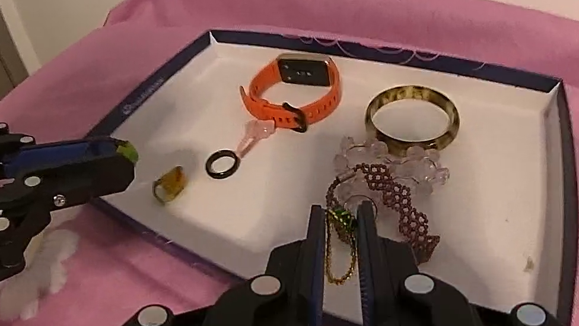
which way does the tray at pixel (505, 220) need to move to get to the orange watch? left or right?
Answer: Left
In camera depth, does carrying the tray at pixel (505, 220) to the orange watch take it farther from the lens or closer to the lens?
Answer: Farther
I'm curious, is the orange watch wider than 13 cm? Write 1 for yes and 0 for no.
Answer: 0
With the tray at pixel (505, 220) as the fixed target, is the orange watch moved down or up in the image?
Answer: Down
